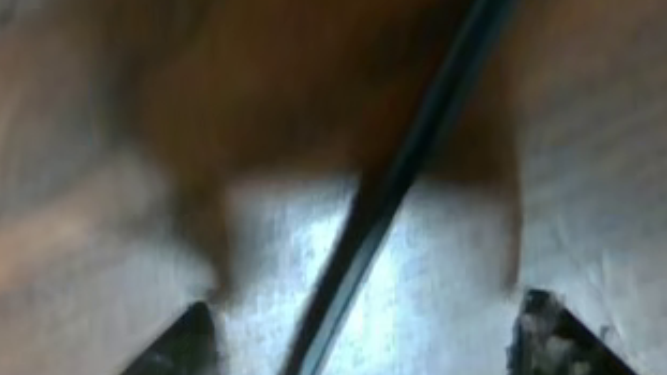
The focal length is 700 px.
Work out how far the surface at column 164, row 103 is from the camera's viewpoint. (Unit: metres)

0.093 m

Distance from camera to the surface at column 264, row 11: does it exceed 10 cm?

no

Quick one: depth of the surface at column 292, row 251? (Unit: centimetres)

10.3 cm

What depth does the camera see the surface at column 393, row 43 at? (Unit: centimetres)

8.8 cm

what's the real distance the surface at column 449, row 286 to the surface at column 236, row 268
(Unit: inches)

1.2 in

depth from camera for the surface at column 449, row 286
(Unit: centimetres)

10.5 cm

